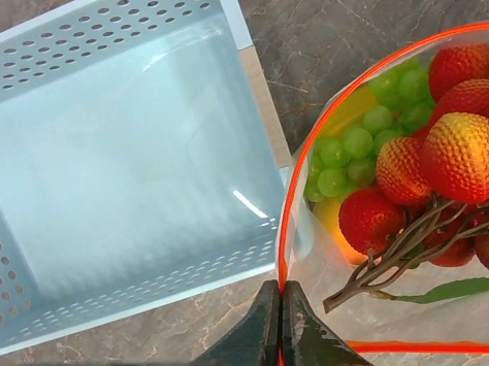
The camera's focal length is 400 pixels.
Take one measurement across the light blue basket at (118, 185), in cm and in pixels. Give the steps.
True size ≈ 20.9 cm
Edge pixels: (50, 12), (139, 311)
Apparent size = √((139 - 50)² + (311 - 12)²) = 312 px
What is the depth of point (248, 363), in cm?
7.5
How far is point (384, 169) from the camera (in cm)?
20.1
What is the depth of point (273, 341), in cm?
9.0
